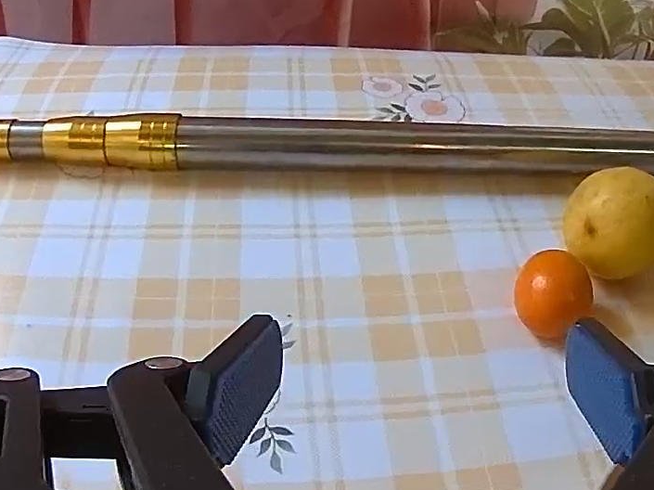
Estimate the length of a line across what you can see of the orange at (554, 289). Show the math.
True size: about 3.7 cm
Edges: (521, 320), (582, 264)
Size in the image = sqrt((582 - 521)^2 + (320 - 264)^2) = 83 px
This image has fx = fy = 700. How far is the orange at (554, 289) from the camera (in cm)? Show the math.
Depth = focal length * true size / size in the image = 700 * 3.7 / 83 = 31.2 cm
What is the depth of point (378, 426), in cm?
26.5
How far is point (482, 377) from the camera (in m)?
0.29
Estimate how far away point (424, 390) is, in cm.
28.2
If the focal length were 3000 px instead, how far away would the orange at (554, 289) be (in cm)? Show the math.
Depth = focal length * true size / size in the image = 3000 * 3.7 / 83 = 133.7 cm
